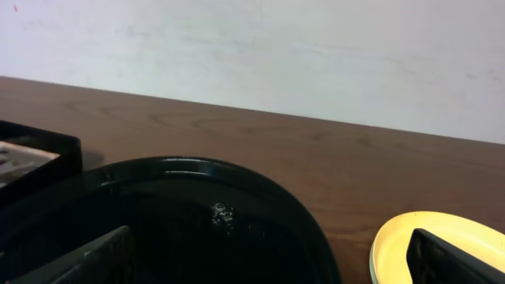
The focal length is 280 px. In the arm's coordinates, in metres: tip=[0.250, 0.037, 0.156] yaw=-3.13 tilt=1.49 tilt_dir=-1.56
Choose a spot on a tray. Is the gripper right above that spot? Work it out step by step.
Tray: pixel (253, 183)
Where the gripper would land: below the picture
Offset right in the picture ≈ -0.018 m
Offset up in the picture ≈ 0.237 m
Picture right, in the arm's axes = (cos(yaw), sin(yaw)) = (cos(-3.13), sin(-3.13)) = (-1.000, -0.012)
Picture up, in the arm's axes = (-sin(yaw), cos(yaw)) = (0.012, -1.000)
Move = offset right × picture right + offset up × picture up = -0.018 × (-1.000, -0.012) + 0.237 × (0.012, -1.000) = (0.021, -0.237) m
New position = tip + move = (0.250, 0.037) + (0.021, -0.237) = (0.271, -0.200) m
Length of the move = √(0.021² + (-0.237)²) = 0.238 m
Lined up (within 0.02 m)? 0.238 ≥ 0.02, so no
